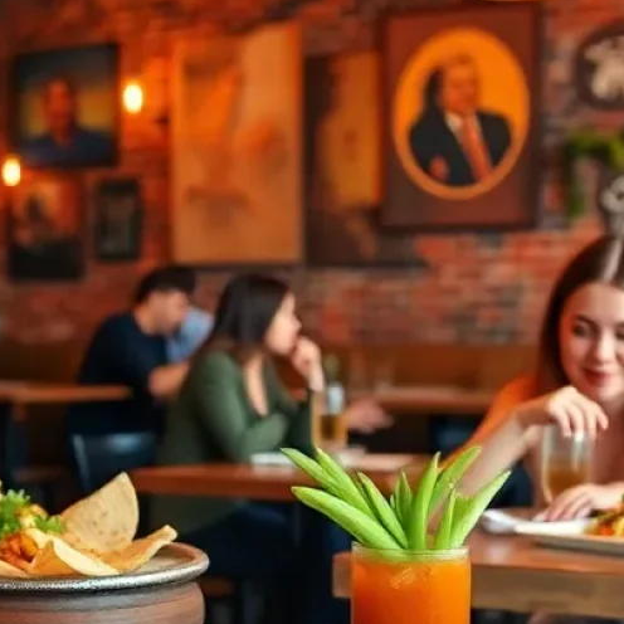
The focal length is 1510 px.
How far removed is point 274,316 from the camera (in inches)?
186

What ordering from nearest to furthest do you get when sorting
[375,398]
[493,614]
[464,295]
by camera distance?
[493,614] → [375,398] → [464,295]

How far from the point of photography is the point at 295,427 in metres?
4.64

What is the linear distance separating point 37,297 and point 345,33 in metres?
2.56

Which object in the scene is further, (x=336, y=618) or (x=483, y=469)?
(x=336, y=618)

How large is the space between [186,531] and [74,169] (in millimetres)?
5328

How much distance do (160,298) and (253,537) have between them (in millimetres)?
2534

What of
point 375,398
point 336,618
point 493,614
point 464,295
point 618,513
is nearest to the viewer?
point 618,513

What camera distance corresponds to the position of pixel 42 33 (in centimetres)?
947

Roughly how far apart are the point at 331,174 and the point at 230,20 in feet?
3.82

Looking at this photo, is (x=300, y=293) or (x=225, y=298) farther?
(x=300, y=293)

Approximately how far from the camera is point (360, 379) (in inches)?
276

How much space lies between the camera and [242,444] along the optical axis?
14.0ft

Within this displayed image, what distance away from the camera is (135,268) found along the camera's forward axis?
9.06 m

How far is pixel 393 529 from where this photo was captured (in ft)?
4.04

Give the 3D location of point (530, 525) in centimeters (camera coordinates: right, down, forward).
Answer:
(35, 34, 242)

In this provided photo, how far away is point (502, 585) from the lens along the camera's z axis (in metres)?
2.10

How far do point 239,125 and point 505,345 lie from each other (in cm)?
199

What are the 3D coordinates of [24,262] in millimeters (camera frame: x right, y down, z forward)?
(-1802, -313, 9421)

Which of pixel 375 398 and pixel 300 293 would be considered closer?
pixel 375 398

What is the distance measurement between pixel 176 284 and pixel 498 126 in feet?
7.20

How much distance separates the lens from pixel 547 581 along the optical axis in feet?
6.88

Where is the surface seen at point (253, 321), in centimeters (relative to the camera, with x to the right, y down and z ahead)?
(-18, 3, 471)
